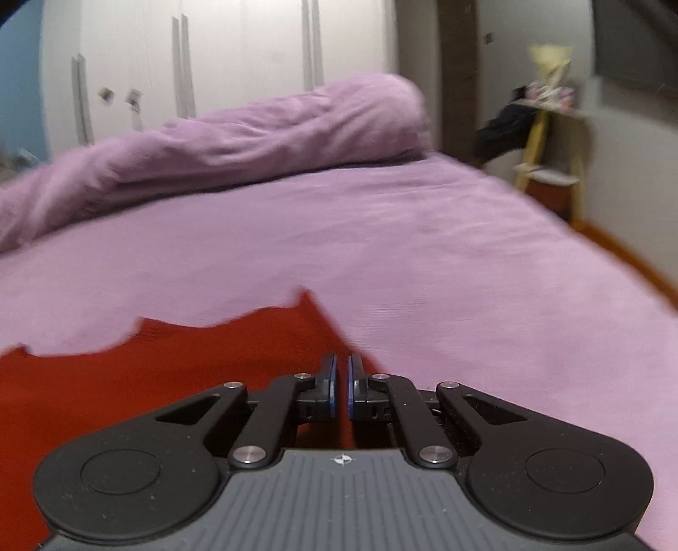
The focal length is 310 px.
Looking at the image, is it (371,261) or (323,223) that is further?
(323,223)

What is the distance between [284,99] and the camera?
2.159 ft

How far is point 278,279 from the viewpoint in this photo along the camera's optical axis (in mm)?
272

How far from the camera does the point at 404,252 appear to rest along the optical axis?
0.29 meters

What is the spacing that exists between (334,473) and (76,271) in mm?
474

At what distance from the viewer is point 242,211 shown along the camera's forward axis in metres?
0.44

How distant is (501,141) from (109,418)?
2204 millimetres

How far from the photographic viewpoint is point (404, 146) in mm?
612

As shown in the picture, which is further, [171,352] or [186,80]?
[186,80]

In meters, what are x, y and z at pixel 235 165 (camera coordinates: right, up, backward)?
(-0.203, 0.235, -0.548)

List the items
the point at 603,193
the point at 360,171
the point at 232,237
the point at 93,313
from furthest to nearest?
the point at 603,193 → the point at 360,171 → the point at 232,237 → the point at 93,313

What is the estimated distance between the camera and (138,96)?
139.5cm

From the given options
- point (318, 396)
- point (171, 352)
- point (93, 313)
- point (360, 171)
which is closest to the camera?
point (318, 396)

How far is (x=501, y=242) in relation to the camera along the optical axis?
29.7 cm

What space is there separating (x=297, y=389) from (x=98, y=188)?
0.71 meters

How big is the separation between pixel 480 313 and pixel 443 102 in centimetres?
362.9

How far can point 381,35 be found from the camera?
1.45 m

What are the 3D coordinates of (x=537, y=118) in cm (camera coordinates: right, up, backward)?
(111.7, 96.7, -135.9)

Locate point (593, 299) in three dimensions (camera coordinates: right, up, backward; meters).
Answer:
(0.215, -0.010, -0.208)

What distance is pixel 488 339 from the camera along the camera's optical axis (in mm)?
191

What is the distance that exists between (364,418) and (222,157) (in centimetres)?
58.3

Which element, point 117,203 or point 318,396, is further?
point 117,203

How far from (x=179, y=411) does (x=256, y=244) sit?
11.03 inches
